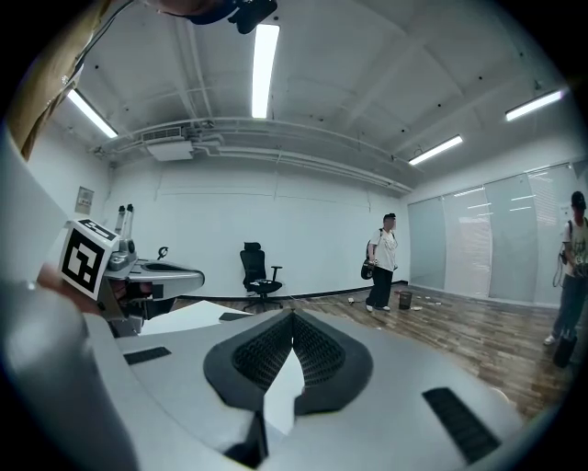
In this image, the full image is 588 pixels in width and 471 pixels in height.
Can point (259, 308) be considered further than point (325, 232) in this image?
No

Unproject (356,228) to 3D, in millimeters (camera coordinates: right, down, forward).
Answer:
(1521, -269, 3257)

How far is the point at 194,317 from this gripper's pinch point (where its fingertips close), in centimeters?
68.1

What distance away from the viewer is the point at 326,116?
2.338 metres

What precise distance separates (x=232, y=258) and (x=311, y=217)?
1858mm

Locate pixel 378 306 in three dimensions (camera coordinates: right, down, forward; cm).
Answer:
(150.7, 120.5, 210.6)

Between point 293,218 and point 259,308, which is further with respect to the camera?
point 293,218

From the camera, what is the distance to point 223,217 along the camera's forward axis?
2545 mm

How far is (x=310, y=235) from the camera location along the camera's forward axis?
2.964m

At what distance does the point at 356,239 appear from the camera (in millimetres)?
3240

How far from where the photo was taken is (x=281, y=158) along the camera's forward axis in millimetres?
2411

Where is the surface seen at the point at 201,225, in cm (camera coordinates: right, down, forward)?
(-184.3, -27.0, 242.6)

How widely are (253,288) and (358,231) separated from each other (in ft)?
8.998

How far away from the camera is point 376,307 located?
215.7 centimetres

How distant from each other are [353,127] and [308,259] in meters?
3.265

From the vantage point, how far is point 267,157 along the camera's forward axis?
235.9cm

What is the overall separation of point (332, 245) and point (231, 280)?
7.461 feet

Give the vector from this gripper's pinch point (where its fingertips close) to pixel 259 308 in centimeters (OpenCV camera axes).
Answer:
(-61.5, 116.9, 214.6)

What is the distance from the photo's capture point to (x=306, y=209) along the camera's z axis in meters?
2.978

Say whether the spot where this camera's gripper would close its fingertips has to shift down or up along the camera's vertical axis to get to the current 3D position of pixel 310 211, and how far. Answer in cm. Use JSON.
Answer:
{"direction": "up", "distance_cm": 67.8}

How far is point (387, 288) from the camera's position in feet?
6.804

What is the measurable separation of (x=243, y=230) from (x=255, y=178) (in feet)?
3.800

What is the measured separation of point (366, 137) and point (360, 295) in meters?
3.915

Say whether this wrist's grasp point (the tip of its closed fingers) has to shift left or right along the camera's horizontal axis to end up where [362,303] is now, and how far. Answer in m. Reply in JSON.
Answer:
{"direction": "right", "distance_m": 1.384}
